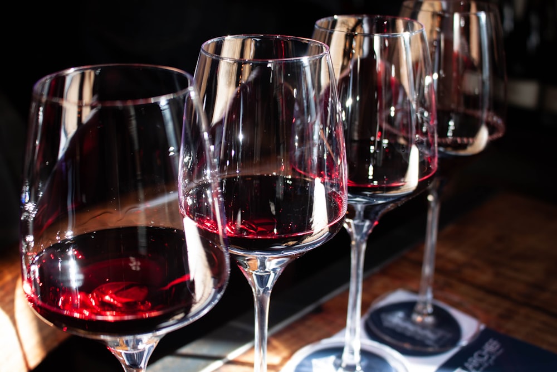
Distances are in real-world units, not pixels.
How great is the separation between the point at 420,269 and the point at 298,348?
0.68 ft

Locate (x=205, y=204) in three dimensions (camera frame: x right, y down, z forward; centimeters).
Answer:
(-4, 1, 37)

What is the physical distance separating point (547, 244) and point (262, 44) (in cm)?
50

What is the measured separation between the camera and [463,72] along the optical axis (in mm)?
589

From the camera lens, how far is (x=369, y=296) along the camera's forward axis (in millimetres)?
675

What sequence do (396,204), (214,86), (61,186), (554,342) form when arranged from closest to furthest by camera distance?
(61,186) → (214,86) → (396,204) → (554,342)

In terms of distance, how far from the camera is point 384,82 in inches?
18.6

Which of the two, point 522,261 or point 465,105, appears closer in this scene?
point 465,105

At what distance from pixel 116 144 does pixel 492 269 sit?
1.72ft

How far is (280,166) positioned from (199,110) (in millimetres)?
81

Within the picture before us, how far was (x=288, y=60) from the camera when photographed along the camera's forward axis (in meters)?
0.38

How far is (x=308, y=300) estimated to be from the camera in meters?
0.64

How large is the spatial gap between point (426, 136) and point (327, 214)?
13 centimetres

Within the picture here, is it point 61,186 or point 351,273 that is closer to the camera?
point 61,186

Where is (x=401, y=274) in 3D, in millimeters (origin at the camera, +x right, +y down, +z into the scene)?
(137, 98, 718)

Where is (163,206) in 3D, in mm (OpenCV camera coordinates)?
(-61, 11, 343)

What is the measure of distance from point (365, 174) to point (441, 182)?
0.19m

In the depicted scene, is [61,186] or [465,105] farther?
[465,105]

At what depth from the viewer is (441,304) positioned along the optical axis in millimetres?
683

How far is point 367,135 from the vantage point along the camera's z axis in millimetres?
481

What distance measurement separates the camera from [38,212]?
34cm

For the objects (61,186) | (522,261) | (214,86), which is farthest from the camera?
(522,261)

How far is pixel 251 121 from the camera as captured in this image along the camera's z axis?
39 centimetres
